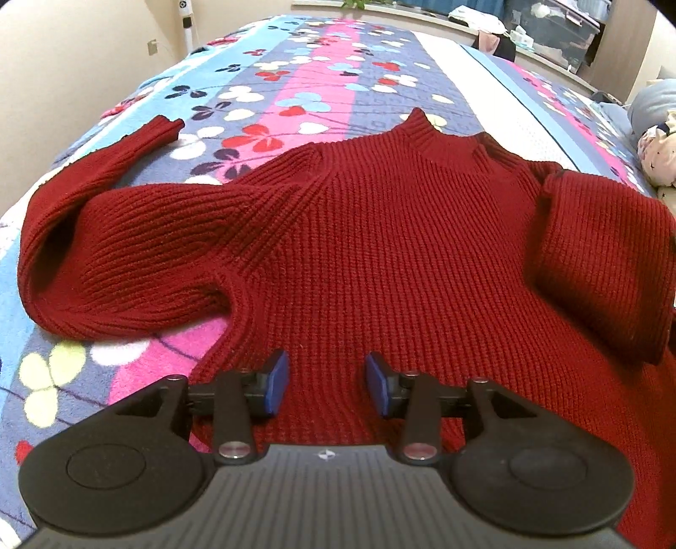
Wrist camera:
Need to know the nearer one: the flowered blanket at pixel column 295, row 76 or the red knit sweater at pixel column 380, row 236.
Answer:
The red knit sweater
